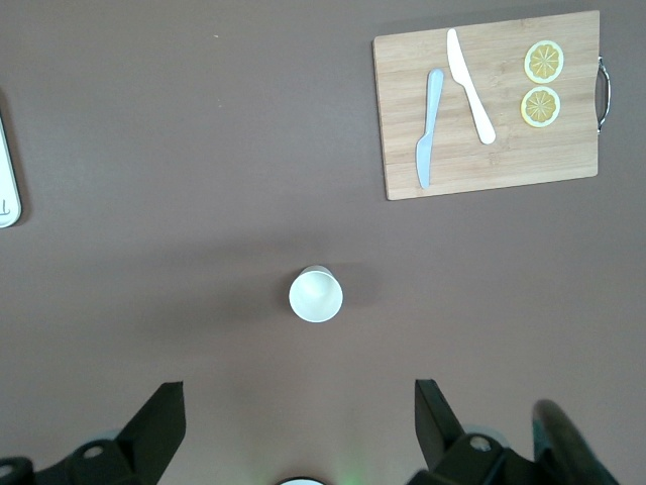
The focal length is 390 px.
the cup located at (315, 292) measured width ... 8 cm
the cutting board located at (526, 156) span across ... 33 cm
